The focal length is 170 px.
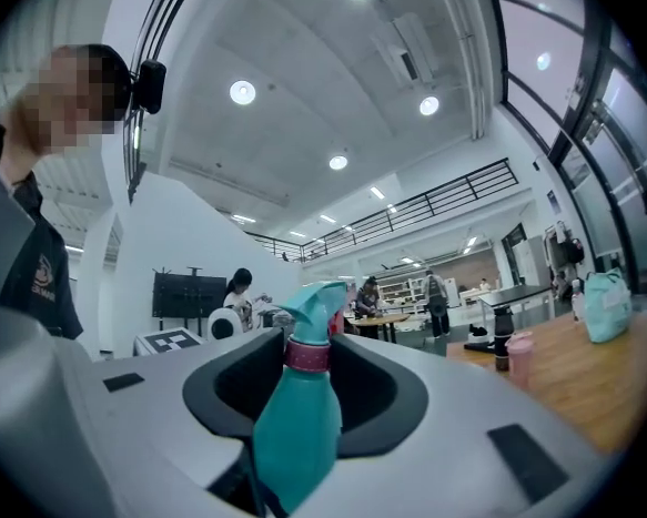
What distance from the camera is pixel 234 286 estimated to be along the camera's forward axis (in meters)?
1.718

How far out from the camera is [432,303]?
275.5 centimetres

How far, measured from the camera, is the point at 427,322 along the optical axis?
3781mm

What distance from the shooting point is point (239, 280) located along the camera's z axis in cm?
170.1

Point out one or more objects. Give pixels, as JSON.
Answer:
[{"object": "pink collar", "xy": [306, 354]}]

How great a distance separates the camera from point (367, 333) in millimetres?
2688

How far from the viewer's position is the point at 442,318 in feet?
9.473
